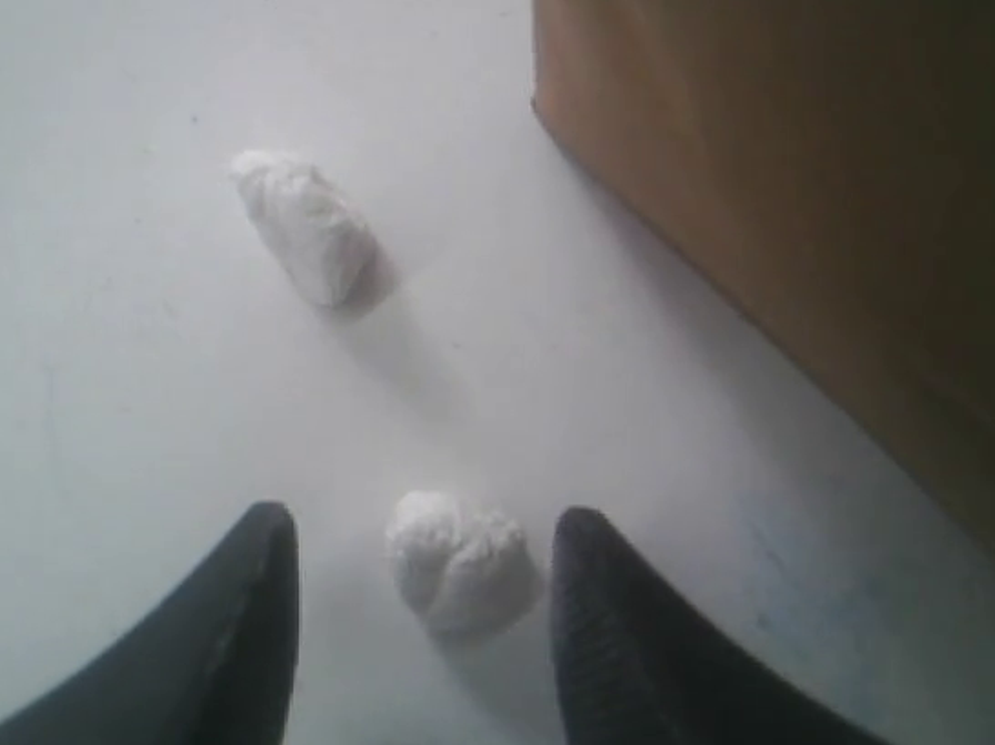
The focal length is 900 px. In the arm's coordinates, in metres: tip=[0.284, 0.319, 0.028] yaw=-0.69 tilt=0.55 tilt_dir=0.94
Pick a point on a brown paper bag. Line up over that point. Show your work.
Brown paper bag: pixel (789, 99)
Where the gripper would land: (417, 569)
Error right in the picture ≈ 0.030 m
Error up in the picture ≈ 0.040 m
Picture right, in the arm's axes = (cos(yaw), sin(yaw)) = (cos(-0.69), sin(-0.69)) = (0.771, -0.637)
Picture up, in the arm's axes = (-sin(yaw), cos(yaw)) = (0.637, 0.771)
Move = error right × picture right + error up × picture up = 0.030 × (0.771, -0.637) + 0.040 × (0.637, 0.771) = (0.049, 0.012) m
New position = tip + move = (0.284, 0.319) + (0.049, 0.012) = (0.333, 0.331) m
Length of the move = √(0.049² + 0.012²) = 0.050 m
Lined up already (within 0.02 m)? 0.050 ≥ 0.02, so no
